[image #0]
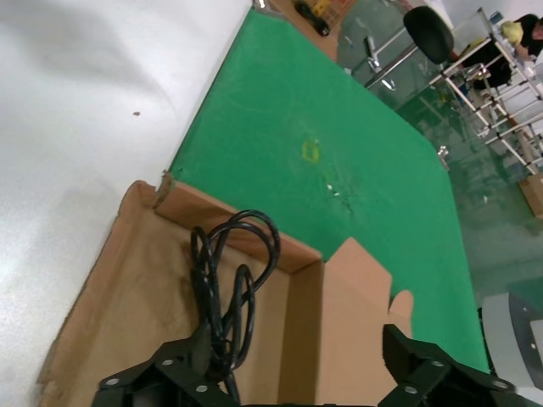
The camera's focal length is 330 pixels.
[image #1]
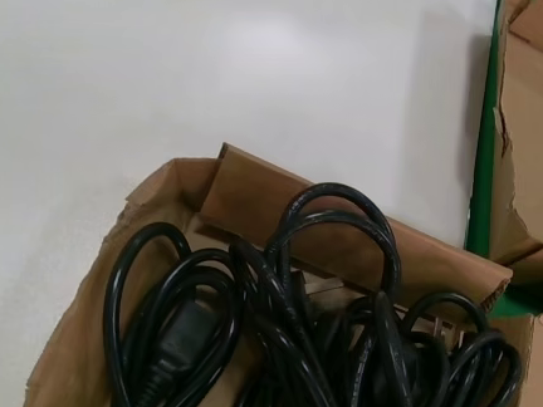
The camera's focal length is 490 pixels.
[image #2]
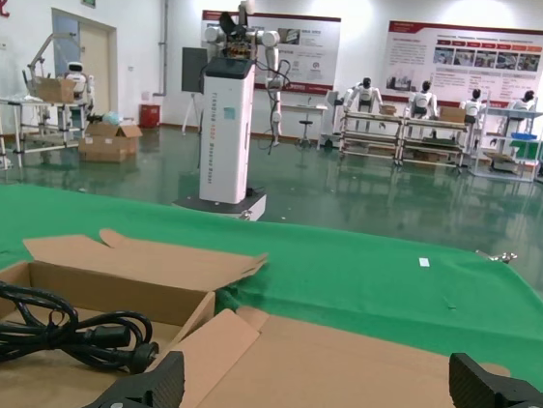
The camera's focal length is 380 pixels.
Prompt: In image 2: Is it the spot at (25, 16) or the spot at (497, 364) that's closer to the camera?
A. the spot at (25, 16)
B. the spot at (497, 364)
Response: B

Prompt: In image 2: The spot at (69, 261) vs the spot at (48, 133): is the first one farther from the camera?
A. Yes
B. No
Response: B

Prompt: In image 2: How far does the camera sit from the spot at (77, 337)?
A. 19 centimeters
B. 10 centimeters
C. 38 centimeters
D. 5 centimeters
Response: C

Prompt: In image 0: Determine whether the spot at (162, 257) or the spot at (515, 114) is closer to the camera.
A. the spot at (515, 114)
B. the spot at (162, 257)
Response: B

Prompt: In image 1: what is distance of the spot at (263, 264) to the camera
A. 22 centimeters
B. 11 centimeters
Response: A

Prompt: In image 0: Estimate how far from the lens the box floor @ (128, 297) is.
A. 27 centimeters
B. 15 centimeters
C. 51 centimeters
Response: A

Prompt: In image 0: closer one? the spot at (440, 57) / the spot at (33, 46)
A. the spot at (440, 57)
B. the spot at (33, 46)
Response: B

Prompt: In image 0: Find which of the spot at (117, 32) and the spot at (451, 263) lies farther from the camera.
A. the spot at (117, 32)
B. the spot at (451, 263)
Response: B

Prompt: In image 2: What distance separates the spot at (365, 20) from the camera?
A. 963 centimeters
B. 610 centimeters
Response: B

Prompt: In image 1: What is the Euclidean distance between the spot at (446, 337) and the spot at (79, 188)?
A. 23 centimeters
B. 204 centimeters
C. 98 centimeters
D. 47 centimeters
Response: A

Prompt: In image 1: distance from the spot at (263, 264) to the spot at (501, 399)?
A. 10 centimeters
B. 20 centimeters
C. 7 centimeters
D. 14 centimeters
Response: D

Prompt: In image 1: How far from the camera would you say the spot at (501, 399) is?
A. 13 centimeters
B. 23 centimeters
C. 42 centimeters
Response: B

